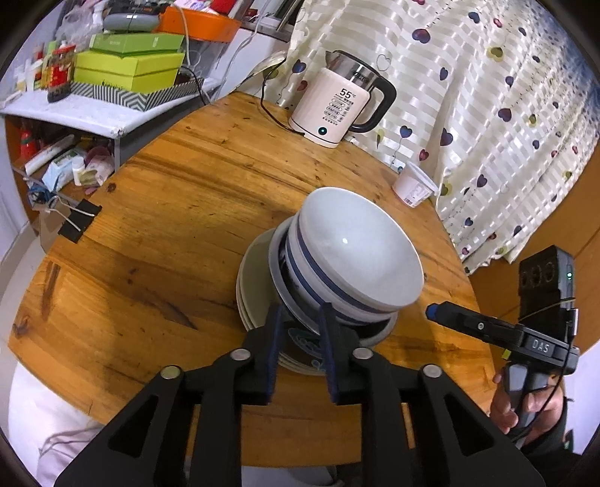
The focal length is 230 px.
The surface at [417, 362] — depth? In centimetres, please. Approx. 24.9 centimetres
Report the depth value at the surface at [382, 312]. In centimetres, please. Approx. 13.7 centimetres
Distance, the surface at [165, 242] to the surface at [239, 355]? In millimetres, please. Approx. 163 millimetres
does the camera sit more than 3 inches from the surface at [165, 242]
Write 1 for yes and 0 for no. 1
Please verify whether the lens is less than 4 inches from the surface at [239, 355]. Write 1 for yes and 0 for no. 1
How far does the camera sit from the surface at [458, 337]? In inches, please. Approx. 12.8 inches
